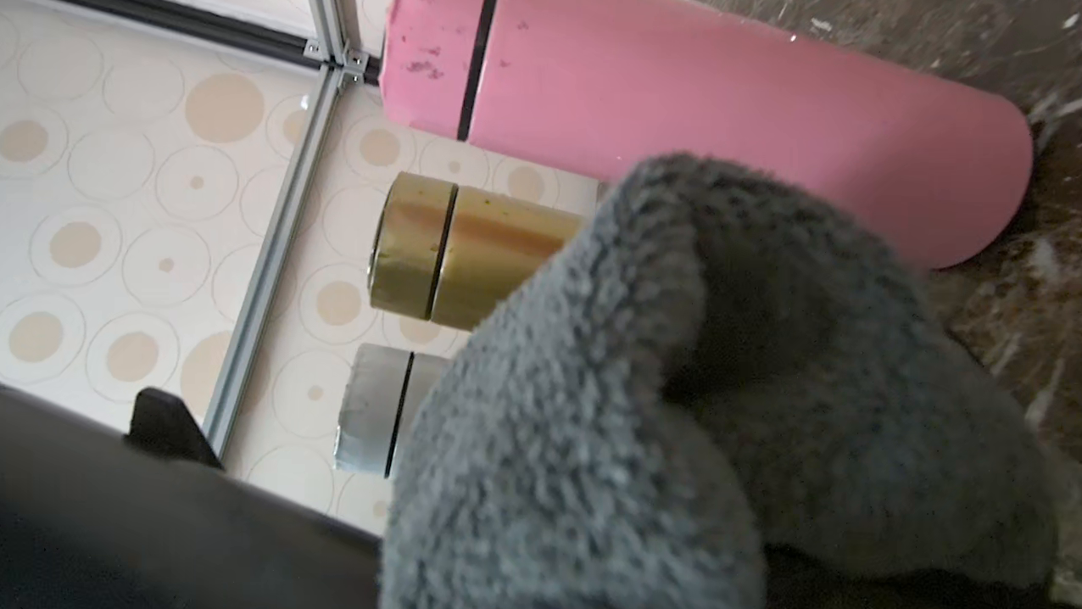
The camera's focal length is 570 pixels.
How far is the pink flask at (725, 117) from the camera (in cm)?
18.7
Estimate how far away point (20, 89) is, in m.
0.76
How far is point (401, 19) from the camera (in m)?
0.17
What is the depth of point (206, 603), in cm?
12.1
